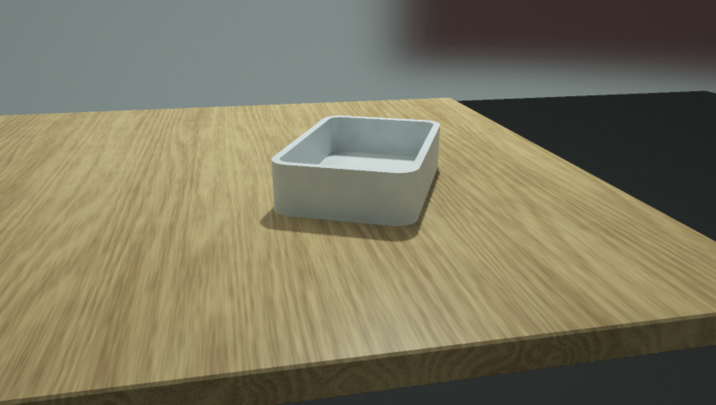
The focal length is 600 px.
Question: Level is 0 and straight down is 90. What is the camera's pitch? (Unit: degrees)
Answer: Around 21°.

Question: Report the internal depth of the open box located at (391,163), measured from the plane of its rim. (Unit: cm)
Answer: Around 5 centimeters.

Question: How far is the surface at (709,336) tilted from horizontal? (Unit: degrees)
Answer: Around 90°.

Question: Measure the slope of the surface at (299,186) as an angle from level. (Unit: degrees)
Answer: Around 90°.

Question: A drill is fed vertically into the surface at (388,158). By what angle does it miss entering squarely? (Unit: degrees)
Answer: Around 1°.

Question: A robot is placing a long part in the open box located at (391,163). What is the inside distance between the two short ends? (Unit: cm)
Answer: Around 22 centimeters.

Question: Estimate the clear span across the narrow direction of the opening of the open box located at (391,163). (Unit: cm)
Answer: Around 14 centimeters.

